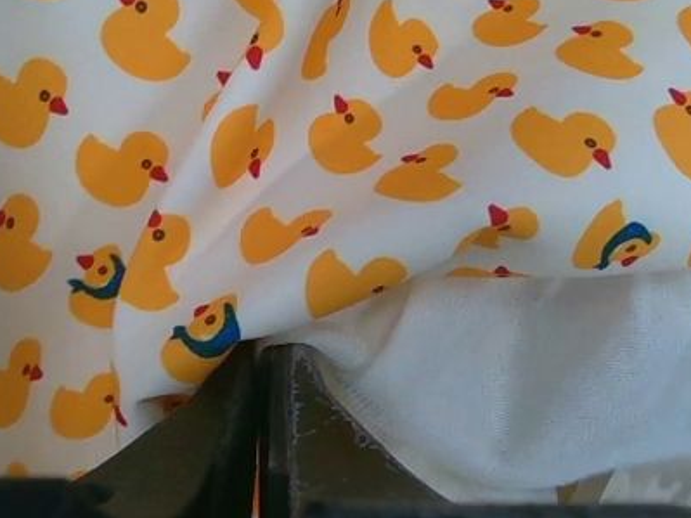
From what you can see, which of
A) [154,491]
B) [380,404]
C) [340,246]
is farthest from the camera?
[380,404]

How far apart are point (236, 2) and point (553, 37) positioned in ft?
0.204

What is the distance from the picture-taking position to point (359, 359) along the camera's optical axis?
138 millimetres

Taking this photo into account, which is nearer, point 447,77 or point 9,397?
point 9,397

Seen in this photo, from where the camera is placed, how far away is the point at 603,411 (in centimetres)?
15.2

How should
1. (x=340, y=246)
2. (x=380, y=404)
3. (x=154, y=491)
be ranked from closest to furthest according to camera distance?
(x=154, y=491) < (x=340, y=246) < (x=380, y=404)

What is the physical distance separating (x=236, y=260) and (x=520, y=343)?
61 millimetres

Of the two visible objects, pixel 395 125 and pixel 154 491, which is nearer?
pixel 154 491

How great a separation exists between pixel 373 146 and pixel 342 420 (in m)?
0.056

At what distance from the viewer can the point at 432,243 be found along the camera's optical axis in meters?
0.121

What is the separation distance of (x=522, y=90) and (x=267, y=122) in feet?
0.155

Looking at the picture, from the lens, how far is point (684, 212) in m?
0.129

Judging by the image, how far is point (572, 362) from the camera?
0.151m

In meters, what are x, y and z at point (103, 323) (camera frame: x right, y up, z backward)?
(-0.043, -0.011, -0.131)

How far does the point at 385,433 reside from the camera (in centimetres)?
14.3

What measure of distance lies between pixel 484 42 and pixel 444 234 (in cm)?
5.1

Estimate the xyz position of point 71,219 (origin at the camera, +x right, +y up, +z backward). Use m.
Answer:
(-0.048, 0.007, -0.127)

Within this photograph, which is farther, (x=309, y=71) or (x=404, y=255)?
(x=309, y=71)

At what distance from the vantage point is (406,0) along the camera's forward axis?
0.153 metres

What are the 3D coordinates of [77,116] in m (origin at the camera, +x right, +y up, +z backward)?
(-0.046, 0.024, -0.124)

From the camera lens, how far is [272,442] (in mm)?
94

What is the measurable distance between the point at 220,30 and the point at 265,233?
0.124 feet

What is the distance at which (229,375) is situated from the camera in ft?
0.378
